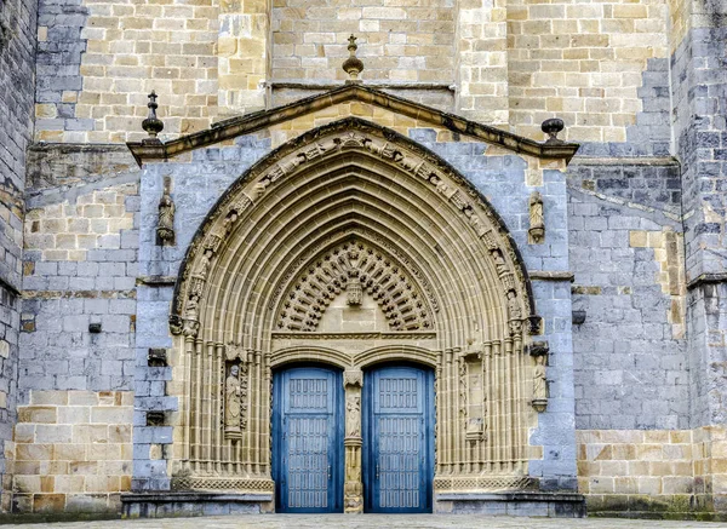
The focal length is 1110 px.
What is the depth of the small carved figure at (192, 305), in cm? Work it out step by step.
Edge pixels: (191, 294), (191, 319)
True size ≈ 28.9 cm
Size in the image = 319 - 294 = 25 px
Depth = focal length * true size / size in the image = 1110 * 28.9 / 25 = 1283.2 cm
